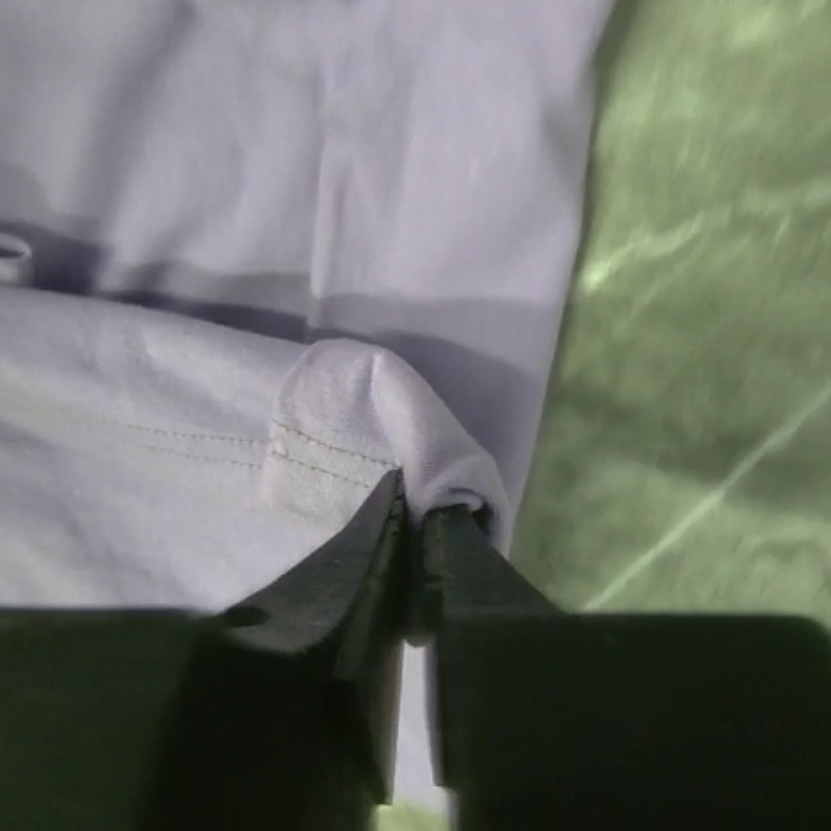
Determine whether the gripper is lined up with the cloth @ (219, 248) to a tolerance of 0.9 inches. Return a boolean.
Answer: false
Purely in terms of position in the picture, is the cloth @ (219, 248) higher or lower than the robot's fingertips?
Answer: higher
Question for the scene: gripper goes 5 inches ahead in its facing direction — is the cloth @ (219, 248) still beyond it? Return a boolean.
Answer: false
